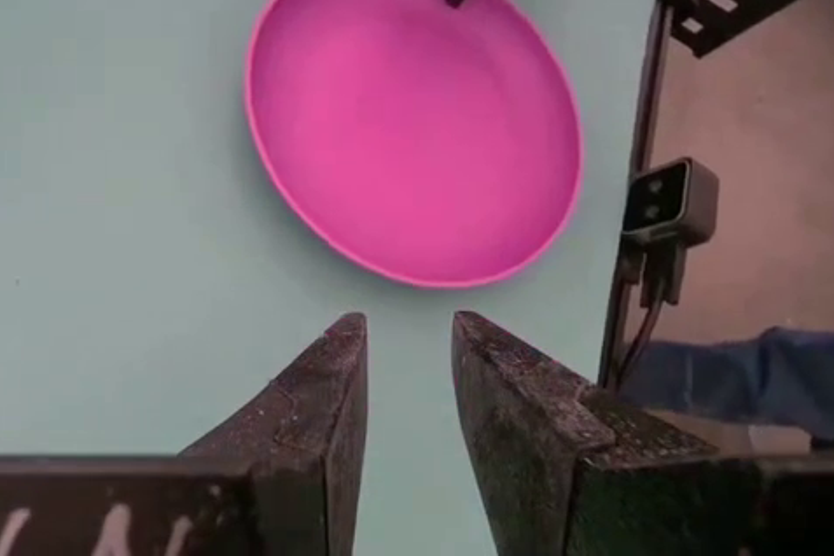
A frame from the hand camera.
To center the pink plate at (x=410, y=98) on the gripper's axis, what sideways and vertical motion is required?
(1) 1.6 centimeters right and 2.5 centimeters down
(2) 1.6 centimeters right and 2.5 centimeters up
(2)
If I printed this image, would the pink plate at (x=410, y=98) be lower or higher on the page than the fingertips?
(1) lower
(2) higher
(2)
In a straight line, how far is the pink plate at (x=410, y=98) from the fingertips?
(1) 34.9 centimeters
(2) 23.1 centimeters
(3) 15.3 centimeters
(2)
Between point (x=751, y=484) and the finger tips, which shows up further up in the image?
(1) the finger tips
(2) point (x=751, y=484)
(1)
